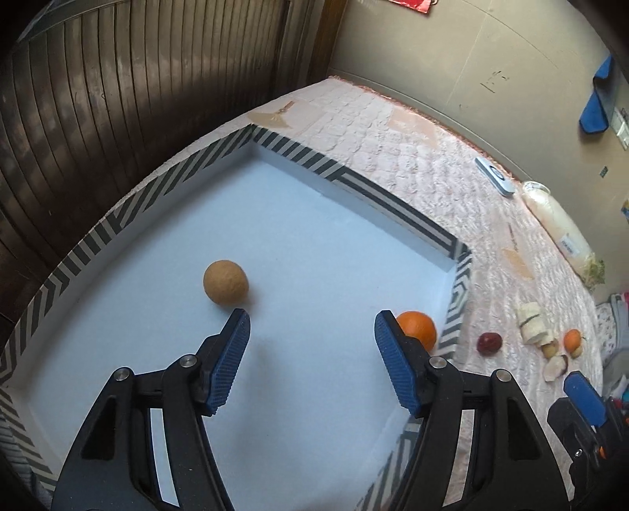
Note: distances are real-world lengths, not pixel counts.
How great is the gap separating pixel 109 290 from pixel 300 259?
0.142m

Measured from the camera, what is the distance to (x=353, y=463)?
102 millimetres

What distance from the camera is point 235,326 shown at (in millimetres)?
100

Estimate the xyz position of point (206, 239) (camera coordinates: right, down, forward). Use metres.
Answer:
(-0.075, -0.013, 0.163)

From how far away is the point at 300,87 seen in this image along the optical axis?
0.578 meters

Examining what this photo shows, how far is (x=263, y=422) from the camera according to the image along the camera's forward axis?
109mm

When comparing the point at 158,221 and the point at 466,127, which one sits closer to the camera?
the point at 158,221

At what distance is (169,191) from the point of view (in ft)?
0.517

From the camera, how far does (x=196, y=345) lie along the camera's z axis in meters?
0.124

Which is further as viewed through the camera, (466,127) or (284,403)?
(466,127)

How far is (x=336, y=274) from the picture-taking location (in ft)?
0.558

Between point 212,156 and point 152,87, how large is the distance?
0.662ft

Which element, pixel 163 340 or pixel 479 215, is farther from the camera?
pixel 479 215

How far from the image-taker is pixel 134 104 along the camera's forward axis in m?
0.205

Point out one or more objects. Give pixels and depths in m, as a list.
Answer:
- smooth round orange (417, 328): 0.129 m
- chevron-edged tray (137, 204): 0.136 m

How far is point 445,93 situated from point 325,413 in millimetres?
786

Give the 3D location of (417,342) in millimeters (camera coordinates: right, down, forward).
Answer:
(44, 35, 88)

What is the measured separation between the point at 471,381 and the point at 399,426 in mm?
81
